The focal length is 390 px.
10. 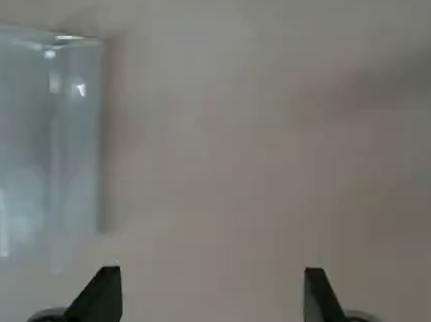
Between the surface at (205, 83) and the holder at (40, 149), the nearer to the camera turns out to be the surface at (205, 83).
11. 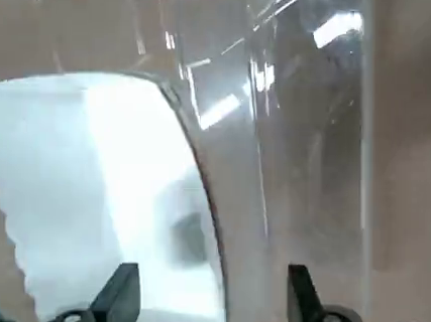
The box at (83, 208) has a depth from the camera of 8.5 in.
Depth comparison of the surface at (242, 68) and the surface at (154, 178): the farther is the surface at (242, 68).
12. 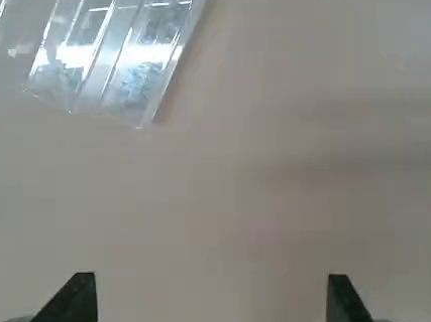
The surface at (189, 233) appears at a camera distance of 25.6 in.
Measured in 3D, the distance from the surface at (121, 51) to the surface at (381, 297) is 22.8 in.
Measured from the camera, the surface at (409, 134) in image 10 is 14.2 in away.
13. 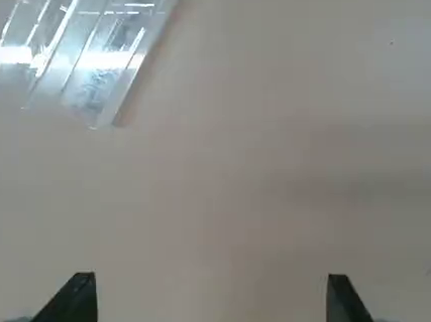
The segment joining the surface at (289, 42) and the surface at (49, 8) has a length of 13.7 in.
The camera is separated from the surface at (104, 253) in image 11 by 8.7 in.
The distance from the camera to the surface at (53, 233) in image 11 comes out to 8.8 in.
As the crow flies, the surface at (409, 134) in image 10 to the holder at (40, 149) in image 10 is 15.4 in.
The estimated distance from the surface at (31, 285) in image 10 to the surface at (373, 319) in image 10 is 17.3 in.
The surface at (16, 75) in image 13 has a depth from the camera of 21.2 in.
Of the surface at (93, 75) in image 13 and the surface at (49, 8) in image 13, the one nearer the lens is the surface at (49, 8) in image 13.
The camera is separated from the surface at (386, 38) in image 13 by 23.5 in.
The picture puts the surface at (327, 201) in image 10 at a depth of 15.9 in.
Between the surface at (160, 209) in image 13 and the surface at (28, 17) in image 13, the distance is 13.5 in.
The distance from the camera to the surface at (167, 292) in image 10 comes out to 19.4 in.
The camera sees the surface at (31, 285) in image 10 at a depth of 21.3 in.
